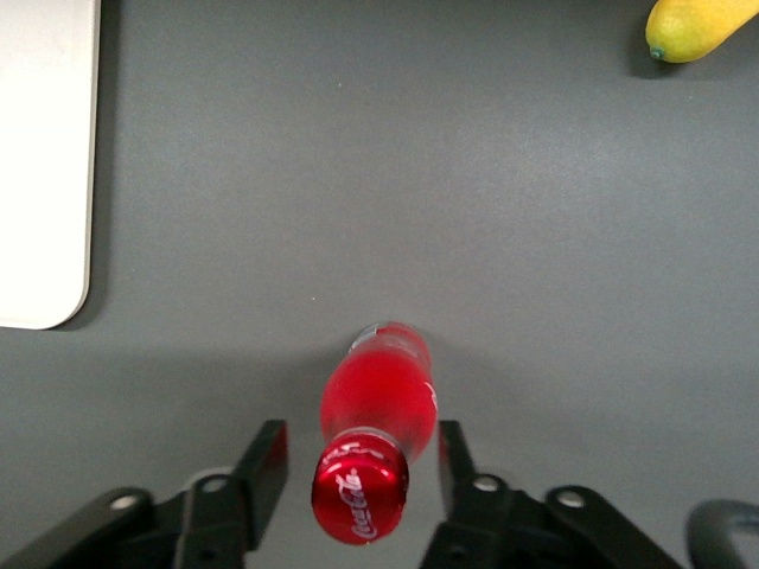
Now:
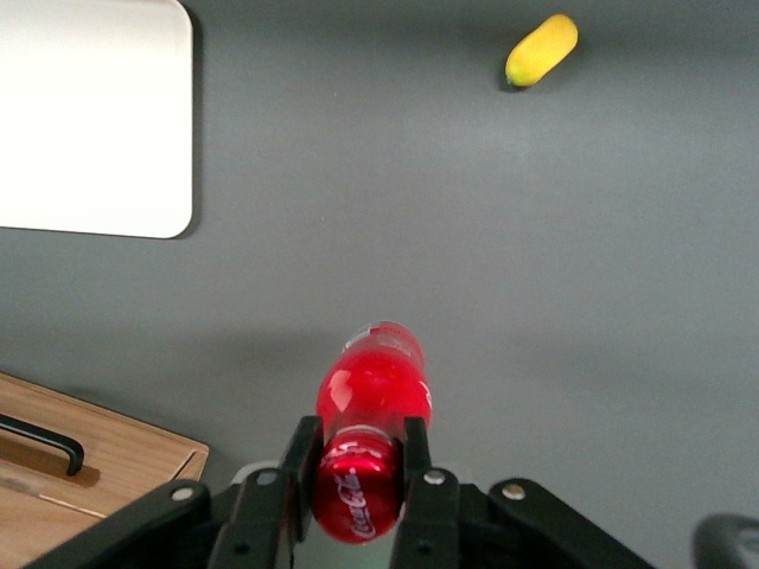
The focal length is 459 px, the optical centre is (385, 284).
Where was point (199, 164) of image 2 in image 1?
[105, 202]
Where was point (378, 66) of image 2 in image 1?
[417, 36]
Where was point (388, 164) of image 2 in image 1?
[432, 202]
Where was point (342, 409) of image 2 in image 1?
moved
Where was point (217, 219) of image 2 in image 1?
[131, 298]
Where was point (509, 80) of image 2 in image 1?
[656, 48]
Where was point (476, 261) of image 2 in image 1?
[592, 376]
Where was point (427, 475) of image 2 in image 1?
on the gripper
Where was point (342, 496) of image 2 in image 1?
moved
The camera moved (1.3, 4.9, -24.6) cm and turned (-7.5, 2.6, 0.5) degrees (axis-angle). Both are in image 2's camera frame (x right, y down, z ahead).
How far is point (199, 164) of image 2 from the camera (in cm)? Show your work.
Same point in image 1: (105, 202)
Lens distortion: small
Without the rotation = (105, 202) rotated by (7.5, -2.6, -0.5) degrees = (65, 137)
Parallax in x = 65 - 199 = -134 px
Pixels from centre = 65 - 385 = -320 px
Depth = (focal length · move right - pixels from centre · move ahead) / parallax = (459 · 1.3 - (-320) · (-24.6)) / (-134) = (596.7 - 7872) / (-134) = -7275.3 / (-134) = 54.3 cm
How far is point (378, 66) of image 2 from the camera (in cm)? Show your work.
Same point in image 1: (417, 36)
Lens distortion: small
Without the rotation = (417, 36) rotated by (7.5, -2.6, -0.5) degrees = (395, -48)
Parallax in y = -48 - 66 = -114 px
Pixels from centre = -48 - 284 = -332 px
Depth = (focal length · move down - pixels from centre · move ahead) / parallax = (459 · 4.9 - (-332) · (-24.6)) / (-114) = (2249.1 - 8167.2) / (-114) = -5918.1 / (-114) = 51.9 cm
